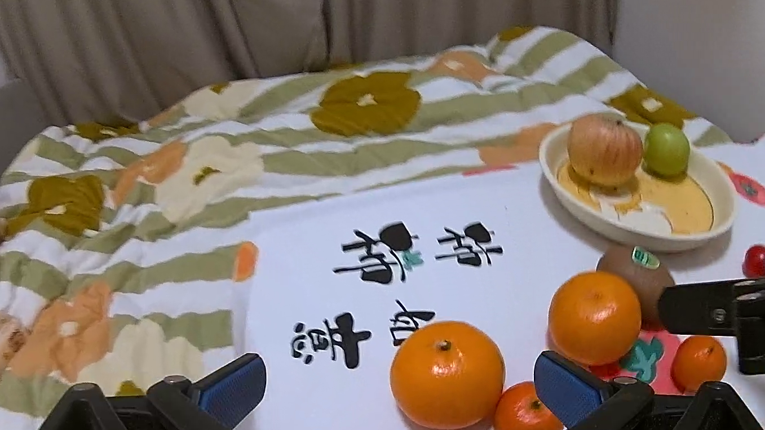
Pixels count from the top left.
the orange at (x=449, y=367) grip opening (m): 0.060
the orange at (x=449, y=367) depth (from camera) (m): 0.203
